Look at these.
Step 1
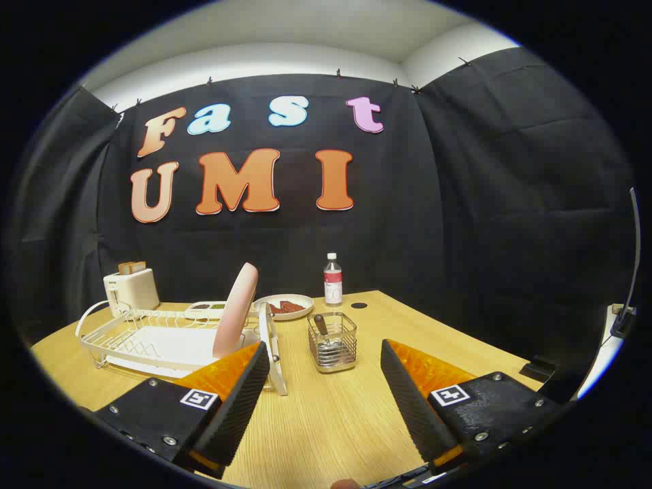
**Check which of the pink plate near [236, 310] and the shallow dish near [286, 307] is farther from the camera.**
shallow dish

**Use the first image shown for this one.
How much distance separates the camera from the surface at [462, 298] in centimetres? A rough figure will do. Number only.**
83

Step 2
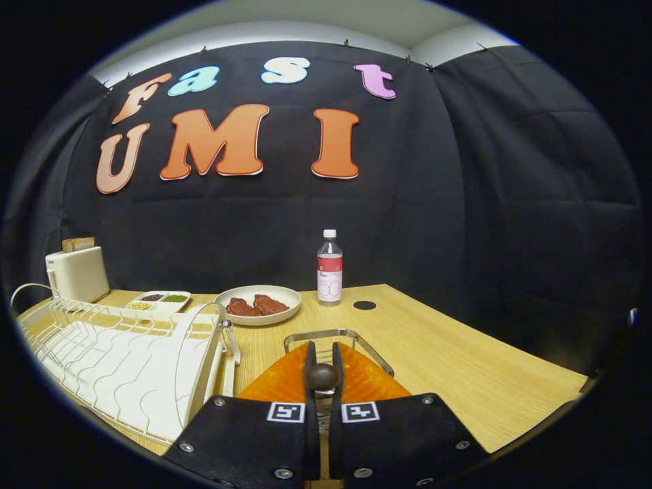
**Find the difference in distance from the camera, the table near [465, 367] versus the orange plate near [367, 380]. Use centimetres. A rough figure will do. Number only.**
11

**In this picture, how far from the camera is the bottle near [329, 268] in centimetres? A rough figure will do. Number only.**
48

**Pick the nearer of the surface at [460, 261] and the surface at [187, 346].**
surface at [187, 346]

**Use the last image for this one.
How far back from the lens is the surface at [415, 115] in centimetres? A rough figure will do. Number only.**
68

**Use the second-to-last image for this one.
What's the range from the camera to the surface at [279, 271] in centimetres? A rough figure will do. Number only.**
84

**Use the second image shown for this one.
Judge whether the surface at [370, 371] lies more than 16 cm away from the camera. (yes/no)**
no

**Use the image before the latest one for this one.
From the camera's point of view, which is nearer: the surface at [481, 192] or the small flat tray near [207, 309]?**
small flat tray near [207, 309]

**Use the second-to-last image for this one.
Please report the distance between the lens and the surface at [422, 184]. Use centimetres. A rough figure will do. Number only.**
91

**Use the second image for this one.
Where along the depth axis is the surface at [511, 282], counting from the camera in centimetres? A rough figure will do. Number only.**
56

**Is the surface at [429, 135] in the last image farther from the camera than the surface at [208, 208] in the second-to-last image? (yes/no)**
no

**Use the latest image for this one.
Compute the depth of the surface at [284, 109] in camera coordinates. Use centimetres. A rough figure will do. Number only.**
60

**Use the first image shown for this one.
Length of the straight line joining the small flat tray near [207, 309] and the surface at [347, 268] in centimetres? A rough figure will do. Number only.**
56

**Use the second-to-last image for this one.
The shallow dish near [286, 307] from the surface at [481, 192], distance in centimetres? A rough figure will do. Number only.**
89

